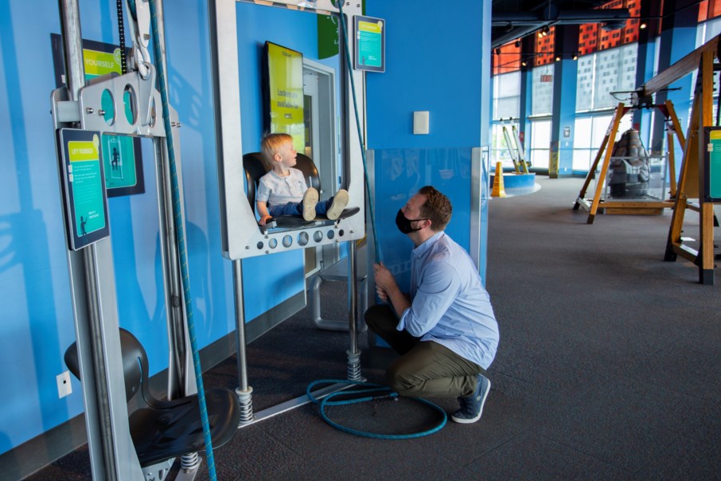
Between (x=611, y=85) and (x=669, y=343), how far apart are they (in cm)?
1533

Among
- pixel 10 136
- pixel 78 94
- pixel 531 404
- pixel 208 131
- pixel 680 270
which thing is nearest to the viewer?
pixel 78 94

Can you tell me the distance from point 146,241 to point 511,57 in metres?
20.0

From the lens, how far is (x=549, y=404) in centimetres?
262

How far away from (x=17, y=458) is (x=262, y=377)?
1.24 meters

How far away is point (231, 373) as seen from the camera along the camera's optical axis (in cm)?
311

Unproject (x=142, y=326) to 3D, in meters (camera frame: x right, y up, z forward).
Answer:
(-1.12, -0.44, 2.63)

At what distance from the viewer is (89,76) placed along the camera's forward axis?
225 centimetres

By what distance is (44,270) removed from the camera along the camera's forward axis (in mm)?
2123

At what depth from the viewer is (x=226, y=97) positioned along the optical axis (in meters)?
2.13

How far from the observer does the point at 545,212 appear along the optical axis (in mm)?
9583

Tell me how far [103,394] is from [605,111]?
1808cm

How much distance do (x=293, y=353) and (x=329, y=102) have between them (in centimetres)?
232

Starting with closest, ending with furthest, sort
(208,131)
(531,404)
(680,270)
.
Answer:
(531,404) → (208,131) → (680,270)

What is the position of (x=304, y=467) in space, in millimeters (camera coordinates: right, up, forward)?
(-234, -948, 2143)

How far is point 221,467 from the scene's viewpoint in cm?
217

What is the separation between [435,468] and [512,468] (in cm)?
31

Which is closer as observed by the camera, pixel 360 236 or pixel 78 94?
pixel 78 94

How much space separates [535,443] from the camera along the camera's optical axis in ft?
7.52

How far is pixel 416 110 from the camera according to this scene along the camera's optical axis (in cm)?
283

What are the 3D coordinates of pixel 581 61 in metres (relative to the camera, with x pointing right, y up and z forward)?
(7.46, 6.04, 17.38)

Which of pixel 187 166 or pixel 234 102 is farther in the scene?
pixel 187 166

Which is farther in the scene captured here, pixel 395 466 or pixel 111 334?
pixel 395 466
